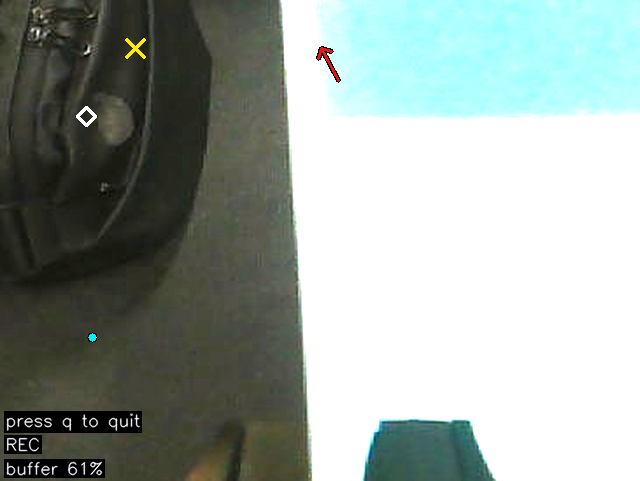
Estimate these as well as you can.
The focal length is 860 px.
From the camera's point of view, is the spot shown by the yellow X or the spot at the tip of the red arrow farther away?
spot shown by the yellow X
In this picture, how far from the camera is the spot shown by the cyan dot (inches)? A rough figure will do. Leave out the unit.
23
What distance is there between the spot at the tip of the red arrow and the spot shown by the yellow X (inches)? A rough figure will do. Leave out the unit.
14
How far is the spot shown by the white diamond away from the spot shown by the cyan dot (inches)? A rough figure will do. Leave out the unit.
6
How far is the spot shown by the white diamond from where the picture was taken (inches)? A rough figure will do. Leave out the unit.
21
